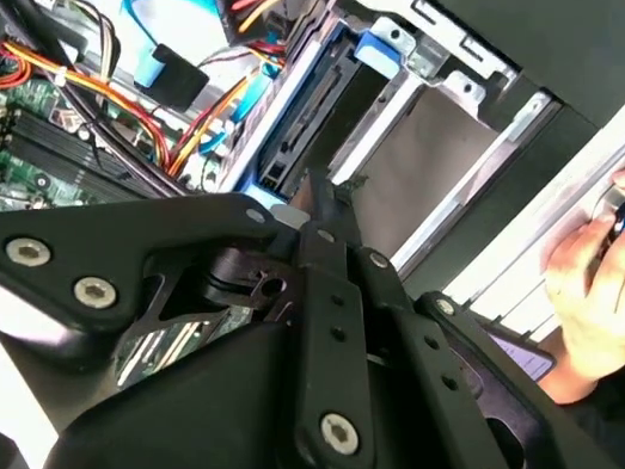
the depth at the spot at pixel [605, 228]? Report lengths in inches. 15.2 inches.
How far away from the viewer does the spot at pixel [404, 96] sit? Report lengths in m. 0.187 meters.
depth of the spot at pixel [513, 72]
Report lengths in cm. 17.3 centimeters.
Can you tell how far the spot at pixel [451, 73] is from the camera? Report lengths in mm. 180 millimeters.
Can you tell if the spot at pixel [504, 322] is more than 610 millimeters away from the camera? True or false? False.
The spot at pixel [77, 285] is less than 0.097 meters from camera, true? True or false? True.
